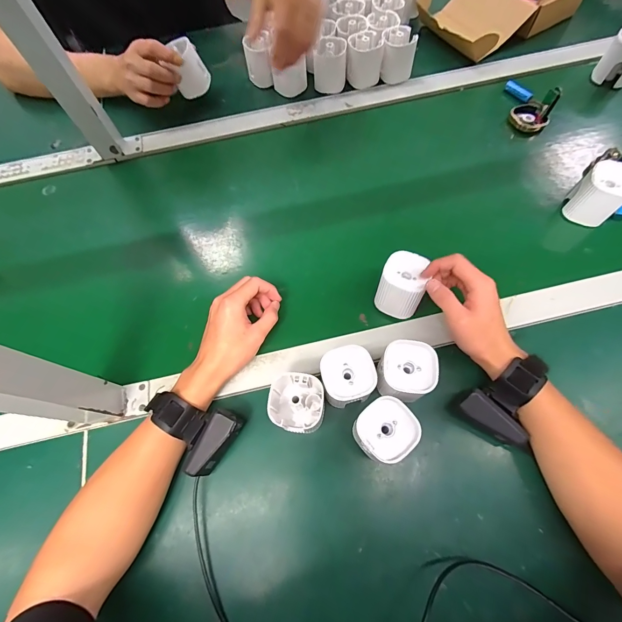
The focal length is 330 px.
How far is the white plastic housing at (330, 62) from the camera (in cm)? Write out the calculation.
Opposite edges: (330, 36), (328, 94)
True span ≈ 10.3 cm
Span in the image = √((330 - 328)² + (94 - 36)²) = 58 px
Depth = focal length × true span / span in the image = 330 × 10.3 / 58 = 58.6 cm
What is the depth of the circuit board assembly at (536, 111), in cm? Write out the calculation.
Opposite edges: (508, 120), (561, 95)
True span ≈ 9.5 cm
Span in the image = √((561 - 508)² + (120 - 95)²) = 59 px
Depth = focal length × true span / span in the image = 330 × 9.5 / 59 = 53.1 cm
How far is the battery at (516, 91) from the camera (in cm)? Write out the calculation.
Opposite edges: (505, 83), (530, 100)
True span ≈ 5.2 cm
Span in the image = √((530 - 505)² + (100 - 83)²) = 30 px
Depth = focal length × true span / span in the image = 330 × 5.2 / 30 = 57.2 cm
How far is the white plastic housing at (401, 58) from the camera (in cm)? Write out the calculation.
Opposite edges: (400, 25), (397, 84)
True span ≈ 10.5 cm
Span in the image = √((400 - 397)² + (84 - 25)²) = 59 px
Depth = focal length × true span / span in the image = 330 × 10.5 / 59 = 58.7 cm
